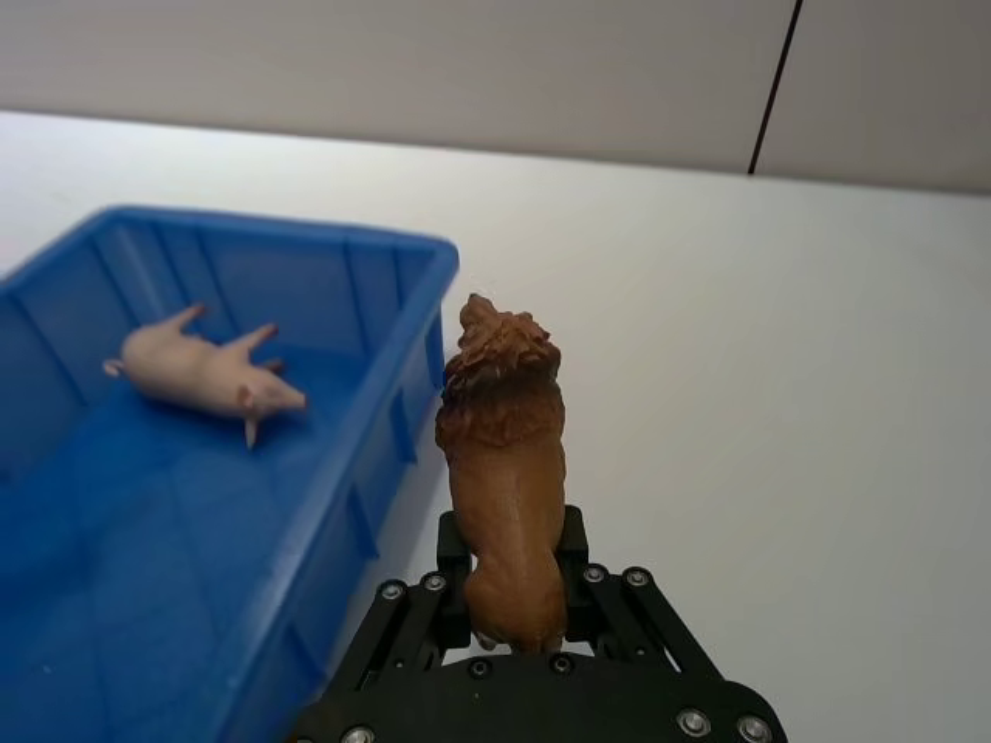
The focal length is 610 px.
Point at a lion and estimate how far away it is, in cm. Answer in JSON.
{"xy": [499, 418], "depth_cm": 15.4}
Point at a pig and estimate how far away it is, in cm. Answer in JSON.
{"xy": [194, 369], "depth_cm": 26.9}
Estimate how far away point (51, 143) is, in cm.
52.4
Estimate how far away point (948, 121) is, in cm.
41.6
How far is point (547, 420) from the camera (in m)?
0.157
